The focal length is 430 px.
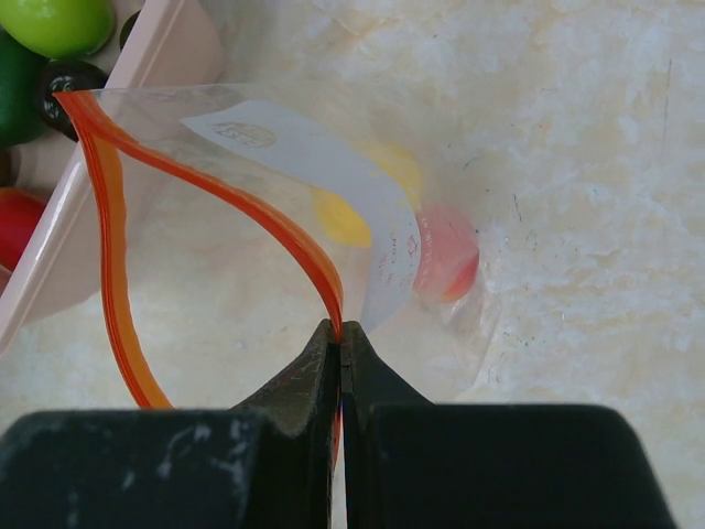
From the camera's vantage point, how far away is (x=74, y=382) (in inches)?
16.09

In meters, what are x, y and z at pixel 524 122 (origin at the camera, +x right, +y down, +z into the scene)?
(0.144, -0.121, 0.359)

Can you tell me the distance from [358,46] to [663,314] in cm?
34.7

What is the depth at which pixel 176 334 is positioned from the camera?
1.302 feet

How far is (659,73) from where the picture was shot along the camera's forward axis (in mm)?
348

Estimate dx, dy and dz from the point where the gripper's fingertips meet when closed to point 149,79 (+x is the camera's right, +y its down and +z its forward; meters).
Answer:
(-0.118, -0.133, 0.107)

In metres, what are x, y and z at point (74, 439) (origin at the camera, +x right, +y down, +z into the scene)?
(-0.021, 0.013, 0.032)

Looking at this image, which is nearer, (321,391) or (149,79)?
(321,391)

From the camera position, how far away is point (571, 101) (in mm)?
355

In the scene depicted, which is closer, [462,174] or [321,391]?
[321,391]

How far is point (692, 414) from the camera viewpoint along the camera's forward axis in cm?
37.5

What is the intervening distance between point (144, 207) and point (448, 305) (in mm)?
284

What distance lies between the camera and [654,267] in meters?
0.364

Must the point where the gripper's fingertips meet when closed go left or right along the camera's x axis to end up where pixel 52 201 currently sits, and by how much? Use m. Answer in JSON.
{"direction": "left", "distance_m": 0.167}

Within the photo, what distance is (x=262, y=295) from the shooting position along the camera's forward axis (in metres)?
0.388

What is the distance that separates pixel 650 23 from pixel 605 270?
7.95 inches

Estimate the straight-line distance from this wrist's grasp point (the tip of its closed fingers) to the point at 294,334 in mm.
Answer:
249

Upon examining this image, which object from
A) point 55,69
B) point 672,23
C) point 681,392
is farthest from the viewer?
point 681,392

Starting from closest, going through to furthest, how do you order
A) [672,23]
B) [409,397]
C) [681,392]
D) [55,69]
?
[409,397] → [55,69] → [672,23] → [681,392]

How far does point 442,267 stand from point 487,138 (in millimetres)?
115

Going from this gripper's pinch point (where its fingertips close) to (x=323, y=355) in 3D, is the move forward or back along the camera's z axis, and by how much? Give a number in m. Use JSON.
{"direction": "back", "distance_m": 0.042}

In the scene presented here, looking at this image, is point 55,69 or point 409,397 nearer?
point 409,397

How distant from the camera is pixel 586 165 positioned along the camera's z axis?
14.14 inches

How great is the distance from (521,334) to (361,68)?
26.6cm

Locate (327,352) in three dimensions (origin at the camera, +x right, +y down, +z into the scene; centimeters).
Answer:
(-0.6, 2.2, 11.1)

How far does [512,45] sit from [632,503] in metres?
0.396

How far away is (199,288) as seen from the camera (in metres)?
0.391
